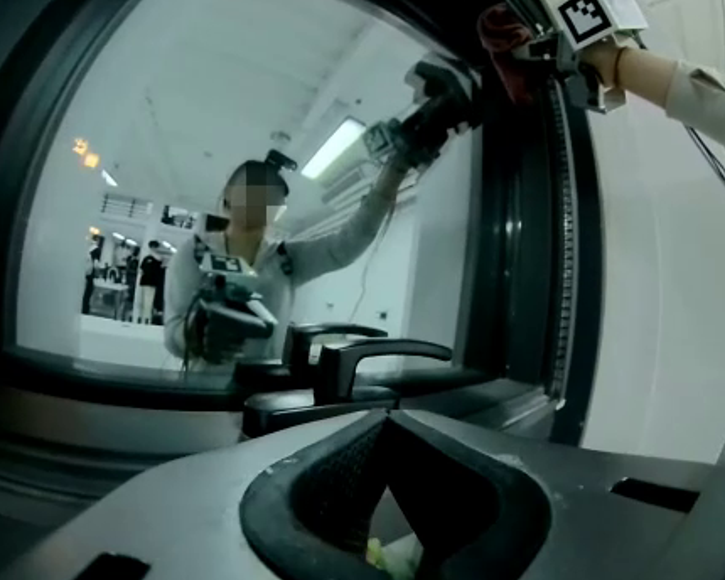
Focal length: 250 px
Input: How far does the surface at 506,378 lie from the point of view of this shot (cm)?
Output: About 35.9 cm.
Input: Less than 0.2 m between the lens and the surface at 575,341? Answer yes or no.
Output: No.
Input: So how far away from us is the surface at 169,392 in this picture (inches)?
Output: About 6.7 in.
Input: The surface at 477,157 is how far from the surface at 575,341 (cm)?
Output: About 40.6 cm.
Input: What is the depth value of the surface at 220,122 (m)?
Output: About 2.190 m.
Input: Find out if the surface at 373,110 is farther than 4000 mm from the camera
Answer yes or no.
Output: No.
